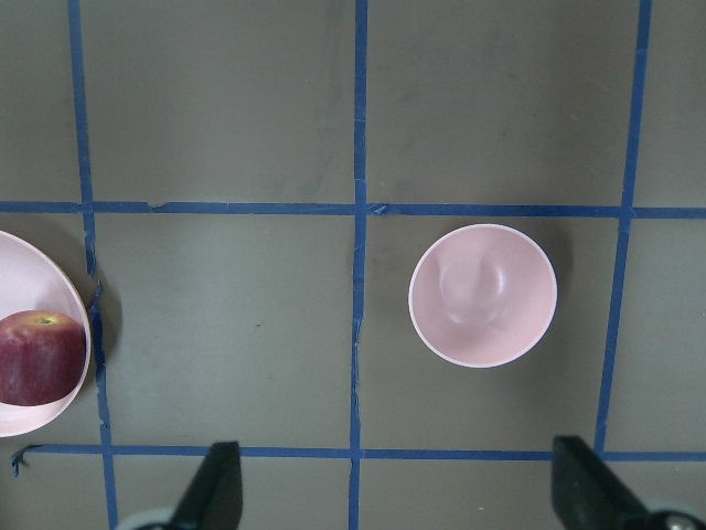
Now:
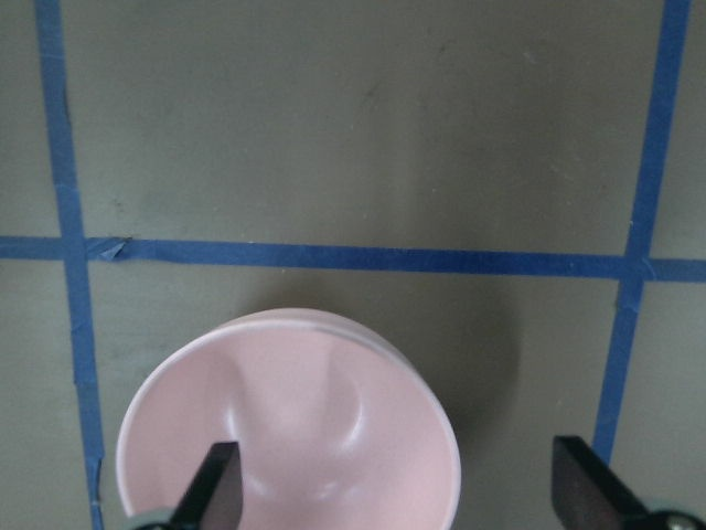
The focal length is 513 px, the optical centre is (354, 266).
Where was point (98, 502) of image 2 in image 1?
[357, 344]
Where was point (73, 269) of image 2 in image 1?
[359, 219]
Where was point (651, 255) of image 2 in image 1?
[633, 205]
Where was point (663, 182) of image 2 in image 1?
[636, 171]
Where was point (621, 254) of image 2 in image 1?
[619, 205]
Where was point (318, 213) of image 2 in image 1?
[477, 189]
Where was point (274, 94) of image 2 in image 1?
[459, 135]
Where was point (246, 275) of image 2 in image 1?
[442, 220]
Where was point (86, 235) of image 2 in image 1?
[367, 202]
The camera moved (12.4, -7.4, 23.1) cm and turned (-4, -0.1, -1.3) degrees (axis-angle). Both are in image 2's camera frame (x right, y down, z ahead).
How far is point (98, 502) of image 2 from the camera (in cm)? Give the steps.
In image 1: (357, 344)
Lens distortion: small
Without the rotation = (357, 344) rotated by (4, 0.1, 1.3) degrees = (357, 308)
Disparity in x = 357 - 98 = 259 px
Pixels from centre = 357 - 354 = 3 px
Depth = (focal length * move right - pixels from centre * move ahead) / disparity = (513 * 12.4 - 3 * 23.1) / 259 = (6361.2 - 69.3) / 259 = 6291.9 / 259 = 24.3 cm
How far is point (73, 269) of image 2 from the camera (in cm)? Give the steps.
In image 1: (359, 219)
Lens distortion: small
Without the rotation = (359, 219) rotated by (4, 0.1, 1.3) degrees = (361, 183)
Disparity in x = 361 - 73 = 288 px
Pixels from centre = 361 - 354 = 7 px
Depth = (focal length * move right - pixels from centre * move ahead) / disparity = (513 * 12.4 - 7 * 23.1) / 288 = (6361.2 - 161.7) / 288 = 6199.5 / 288 = 21.5 cm
